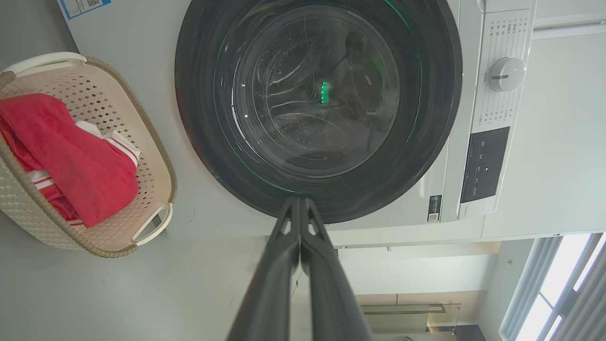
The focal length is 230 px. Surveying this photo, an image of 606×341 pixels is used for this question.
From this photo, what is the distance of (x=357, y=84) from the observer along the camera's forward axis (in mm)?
393

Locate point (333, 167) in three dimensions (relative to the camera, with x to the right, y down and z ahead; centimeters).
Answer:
(5.3, -2.5, 43.1)

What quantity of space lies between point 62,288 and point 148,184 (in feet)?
0.725

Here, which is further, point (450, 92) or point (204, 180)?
point (204, 180)

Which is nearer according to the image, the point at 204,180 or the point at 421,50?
the point at 421,50

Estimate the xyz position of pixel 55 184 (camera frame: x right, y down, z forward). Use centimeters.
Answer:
(-33.2, 0.6, 28.9)

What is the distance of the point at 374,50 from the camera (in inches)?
14.22

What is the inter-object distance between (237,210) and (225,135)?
17.4cm

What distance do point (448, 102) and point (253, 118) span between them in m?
0.318

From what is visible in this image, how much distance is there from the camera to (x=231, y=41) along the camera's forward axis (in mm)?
343

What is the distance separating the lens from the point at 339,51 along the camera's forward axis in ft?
1.232

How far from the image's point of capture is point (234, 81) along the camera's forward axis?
0.380 m

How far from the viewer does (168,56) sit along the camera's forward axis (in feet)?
1.187

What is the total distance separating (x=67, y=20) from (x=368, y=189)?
0.578m

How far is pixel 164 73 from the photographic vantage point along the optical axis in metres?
0.374

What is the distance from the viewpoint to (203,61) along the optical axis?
345 mm

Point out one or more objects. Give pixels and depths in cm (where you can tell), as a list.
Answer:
- clothes (70, 156): 29.4 cm
- basket (156, 156): 41.3 cm
- door (317, 104)
